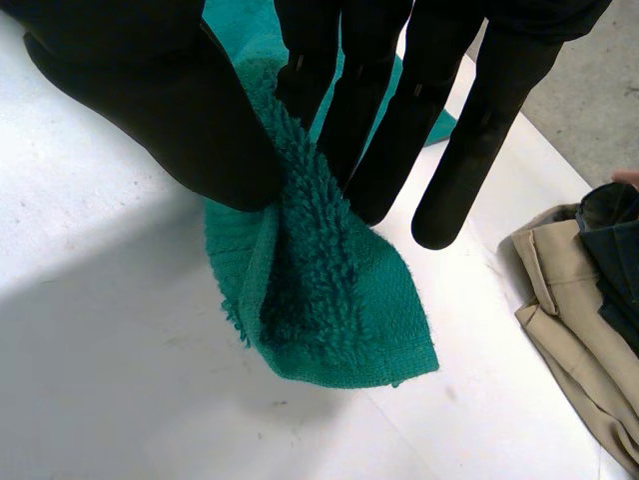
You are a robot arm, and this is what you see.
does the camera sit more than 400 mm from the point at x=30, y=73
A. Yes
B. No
B

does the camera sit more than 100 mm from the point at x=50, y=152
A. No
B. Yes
B

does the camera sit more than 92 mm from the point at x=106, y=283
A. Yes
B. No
A

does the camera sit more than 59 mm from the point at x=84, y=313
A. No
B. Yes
B

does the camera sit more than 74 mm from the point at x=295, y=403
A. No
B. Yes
B

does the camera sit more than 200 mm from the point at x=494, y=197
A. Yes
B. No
A

